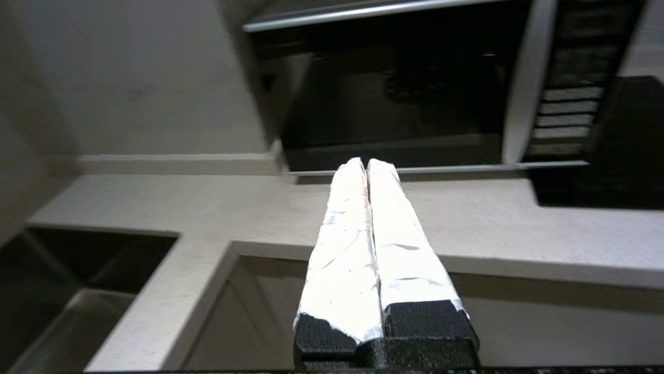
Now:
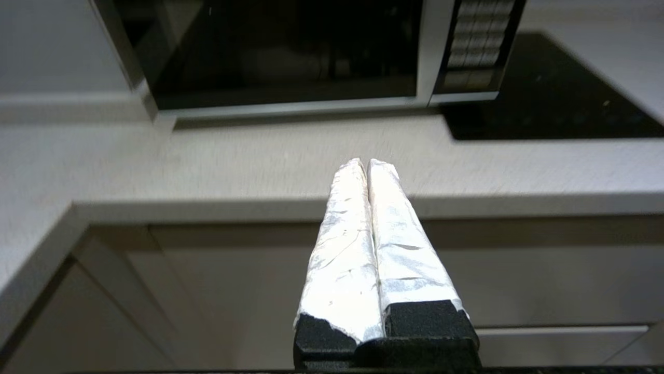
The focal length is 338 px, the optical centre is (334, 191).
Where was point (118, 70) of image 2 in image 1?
[259, 138]
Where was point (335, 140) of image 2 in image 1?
[428, 199]
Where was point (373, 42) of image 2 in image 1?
[463, 121]
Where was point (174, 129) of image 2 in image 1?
[297, 182]
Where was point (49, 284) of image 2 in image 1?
[215, 299]
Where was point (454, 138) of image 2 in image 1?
[540, 203]
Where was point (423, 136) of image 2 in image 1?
[509, 199]
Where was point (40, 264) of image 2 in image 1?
[212, 285]
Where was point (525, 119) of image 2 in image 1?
[618, 184]
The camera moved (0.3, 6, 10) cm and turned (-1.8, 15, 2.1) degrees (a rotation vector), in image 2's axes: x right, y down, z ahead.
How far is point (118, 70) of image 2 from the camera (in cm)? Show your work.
In image 1: (259, 138)
Lens distortion: small
With the camera's turn undone = (259, 138) rotated by (1.8, -15, -2.1) degrees = (155, 126)
Shift in y = 126 - 70 = 56 px
Pixels from centre = 126 - 191 = -65 px
Depth = (focal length * move down - pixels from centre * move ahead) / shift = (338 * 6 - (-65) * 10) / 56 = (2028 - (-650)) / 56 = 2678 / 56 = 47.8 cm
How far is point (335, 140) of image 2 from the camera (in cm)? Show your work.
In image 1: (428, 199)
Lens distortion: small
With the camera's turn undone = (428, 199) rotated by (1.8, -15, -2.1) degrees = (337, 186)
Shift in y = 186 - 140 = 46 px
Pixels from centre = 186 - 191 = -5 px
Depth = (focal length * move down - pixels from centre * move ahead) / shift = (338 * 6 - (-5) * 10) / 46 = (2028 - (-50)) / 46 = 2078 / 46 = 45.2 cm
